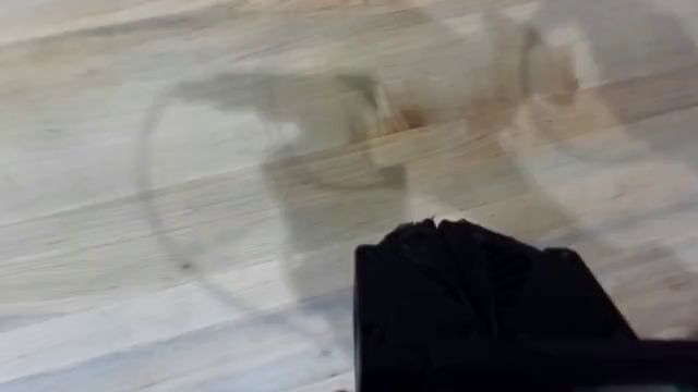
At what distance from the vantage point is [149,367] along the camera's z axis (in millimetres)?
383

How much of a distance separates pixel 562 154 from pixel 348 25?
251 millimetres

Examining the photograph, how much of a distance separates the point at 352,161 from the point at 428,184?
0.079 m

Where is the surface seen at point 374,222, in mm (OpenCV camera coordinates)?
(28, 22, 390)

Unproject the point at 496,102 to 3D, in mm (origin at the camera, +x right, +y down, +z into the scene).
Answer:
(148, -95, 388)

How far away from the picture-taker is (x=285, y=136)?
362mm

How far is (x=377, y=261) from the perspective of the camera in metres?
0.160

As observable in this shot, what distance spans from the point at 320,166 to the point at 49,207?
0.237 meters

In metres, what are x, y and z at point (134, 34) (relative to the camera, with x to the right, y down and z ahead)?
(-0.175, -0.137, 0.329)

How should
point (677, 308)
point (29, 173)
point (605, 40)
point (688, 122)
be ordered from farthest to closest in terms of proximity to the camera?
point (677, 308)
point (688, 122)
point (605, 40)
point (29, 173)

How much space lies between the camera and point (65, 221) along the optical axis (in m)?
0.348

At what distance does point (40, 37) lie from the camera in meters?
0.319

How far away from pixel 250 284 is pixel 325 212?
0.329 ft

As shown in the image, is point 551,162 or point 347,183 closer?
point 347,183

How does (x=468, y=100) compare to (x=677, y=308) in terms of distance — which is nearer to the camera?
(x=468, y=100)

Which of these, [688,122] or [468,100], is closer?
[468,100]

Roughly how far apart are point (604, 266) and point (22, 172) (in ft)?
1.888

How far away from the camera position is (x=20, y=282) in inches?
13.85

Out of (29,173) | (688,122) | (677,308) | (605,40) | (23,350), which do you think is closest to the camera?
(29,173)

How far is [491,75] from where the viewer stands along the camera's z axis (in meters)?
0.383

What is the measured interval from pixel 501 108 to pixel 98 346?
0.447 meters

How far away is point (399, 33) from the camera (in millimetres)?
362

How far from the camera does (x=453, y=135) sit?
0.386 metres
